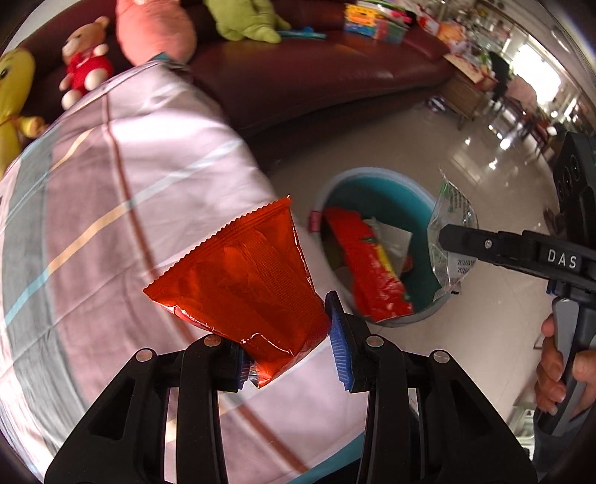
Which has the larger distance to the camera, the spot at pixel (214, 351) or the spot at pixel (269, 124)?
The spot at pixel (269, 124).
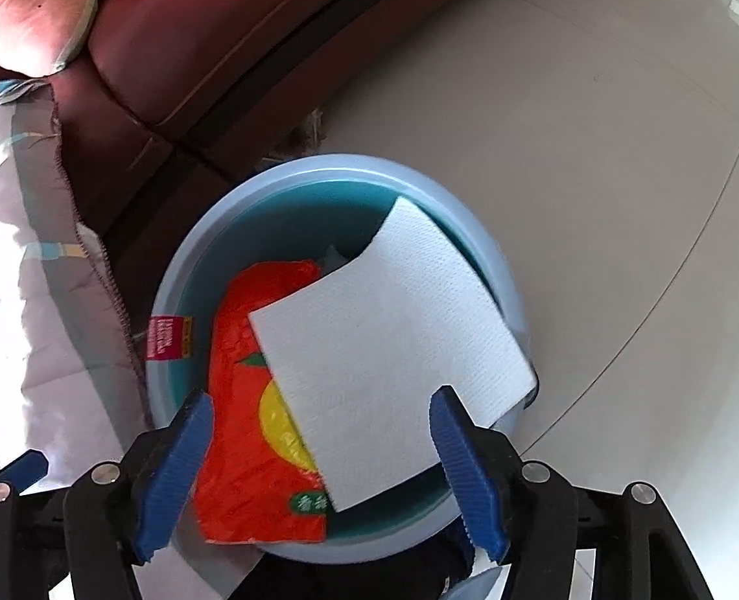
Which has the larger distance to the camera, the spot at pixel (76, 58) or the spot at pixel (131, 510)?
The spot at pixel (76, 58).
